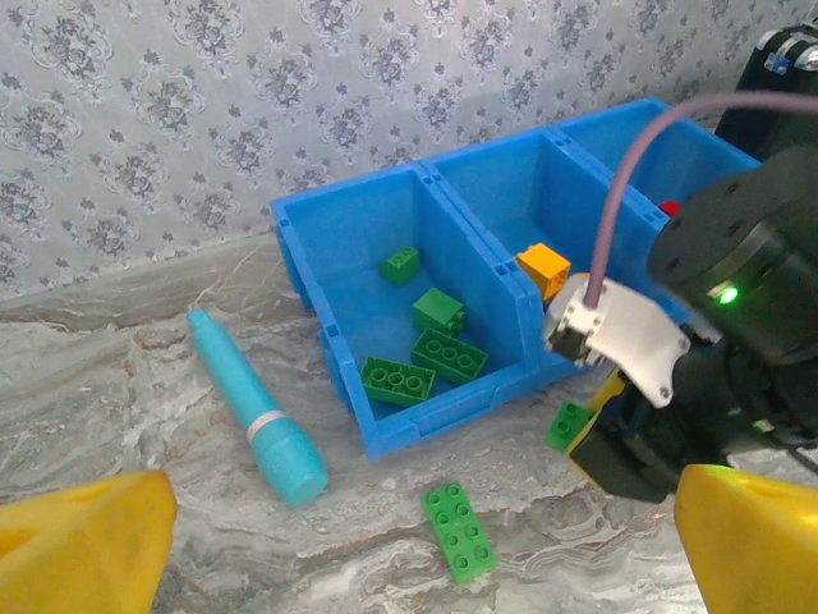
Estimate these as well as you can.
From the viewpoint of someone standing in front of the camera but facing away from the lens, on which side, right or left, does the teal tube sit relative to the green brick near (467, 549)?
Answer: Left
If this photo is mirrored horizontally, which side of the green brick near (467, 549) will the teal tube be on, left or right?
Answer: Right
